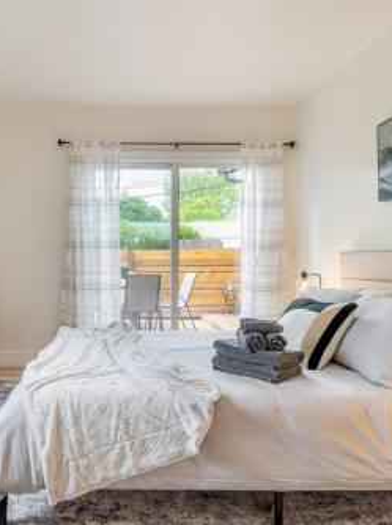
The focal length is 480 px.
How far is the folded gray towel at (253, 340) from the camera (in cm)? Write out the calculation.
Edge pixels: (237, 340), (266, 341)
True span ≈ 13.0 cm
Span in the image = sqrt((266 - 237)^2 + (341 - 340)^2) = 29 px
Distance = focal length * true span / span in the image = 480 * 13.0 / 29 = 215.2 cm
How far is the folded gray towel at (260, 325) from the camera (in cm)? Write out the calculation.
Edge pixels: (239, 326), (282, 326)
True span ≈ 20.4 cm
Span in the image = 282 - 239 = 43 px
Distance = focal length * true span / span in the image = 480 * 20.4 / 43 = 227.7 cm
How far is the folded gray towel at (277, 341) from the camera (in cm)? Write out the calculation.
Edge pixels: (267, 342), (286, 342)
True span ≈ 9.0 cm
Span in the image = 286 - 267 = 19 px
Distance = focal length * true span / span in the image = 480 * 9.0 / 19 = 227.4 cm
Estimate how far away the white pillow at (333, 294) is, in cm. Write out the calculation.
Edge pixels: (300, 294), (359, 296)
True span ≈ 36.8 cm
Span in the image = sqrt((359 - 300)^2 + (296 - 294)^2) = 59 px
Distance = focal length * true span / span in the image = 480 * 36.8 / 59 = 299.4 cm
